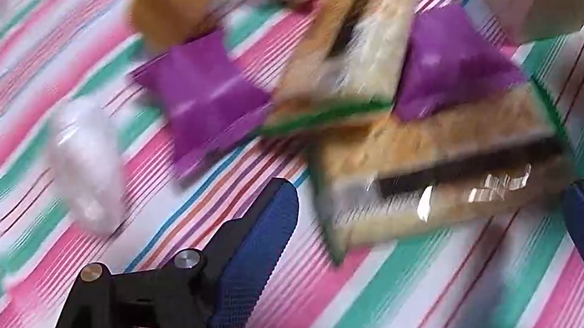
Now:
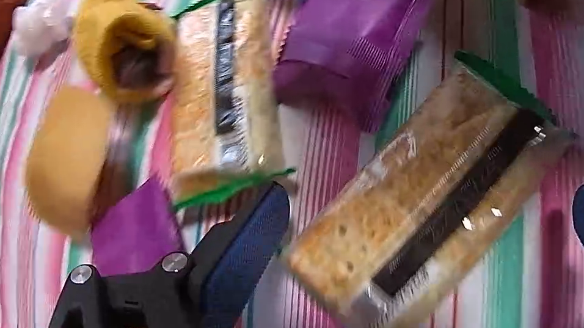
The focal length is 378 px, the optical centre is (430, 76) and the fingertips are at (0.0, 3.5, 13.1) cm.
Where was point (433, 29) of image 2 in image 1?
[557, 80]
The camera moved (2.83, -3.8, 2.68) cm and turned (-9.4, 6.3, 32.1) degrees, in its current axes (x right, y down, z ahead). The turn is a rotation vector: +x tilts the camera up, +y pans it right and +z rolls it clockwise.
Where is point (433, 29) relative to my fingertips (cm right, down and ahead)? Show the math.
Match in image 1: (557, 80)
Lens distortion: small
Without the rotation = (557, 80) rotated by (9.4, -6.3, -32.1) degrees = (483, -36)
Disparity in y = -36 - 29 = -65 px
Pixels from centre = -36 - 76 = -112 px
Depth = (focal length * move down - pixels from centre * move ahead) / disparity = (378 * (-3.8) - (-112) * 2.68) / (-65) = (-1436.4 - (-300.16)) / (-65) = -1136.24 / (-65) = 17.5 cm
Right of the camera = (x - centre x) * depth / focal length = (433 - 430) * 17.5 / 378 = 0.1 cm
Down from the camera = (y - centre y) * depth / focal length = (29 - 76) * 17.5 / 378 = -2.2 cm
From the fingertips = (right, down, depth) - fingertips = (0.1, -2.2, 17.5) - (0.0, 3.5, 13.1) = (0.1, -5.7, 4.4) cm
Between the fingers? no
